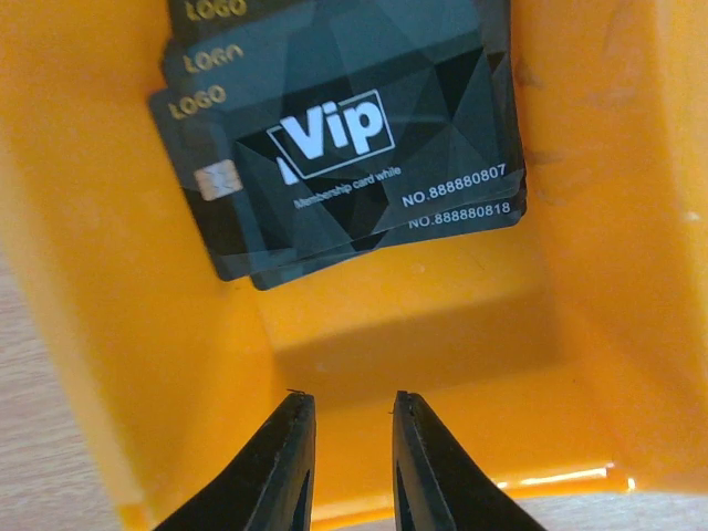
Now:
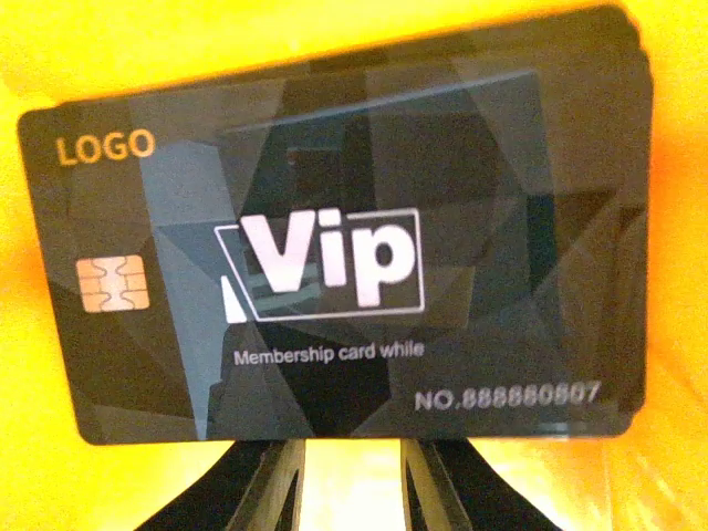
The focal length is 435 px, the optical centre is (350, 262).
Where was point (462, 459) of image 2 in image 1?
on the gripper
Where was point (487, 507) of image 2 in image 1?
on the gripper
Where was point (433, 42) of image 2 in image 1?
out of view
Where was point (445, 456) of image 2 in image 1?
on the gripper
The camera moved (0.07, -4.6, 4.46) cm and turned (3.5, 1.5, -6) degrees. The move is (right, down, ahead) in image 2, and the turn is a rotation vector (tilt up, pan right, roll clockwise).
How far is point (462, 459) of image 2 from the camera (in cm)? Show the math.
Match in image 1: it moves with the camera, so can't triangulate
Depth by eye ~ 6.5 cm
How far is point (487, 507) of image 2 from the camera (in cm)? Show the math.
Match in image 1: it moves with the camera, so can't triangulate
Depth by eye ~ 5.4 cm
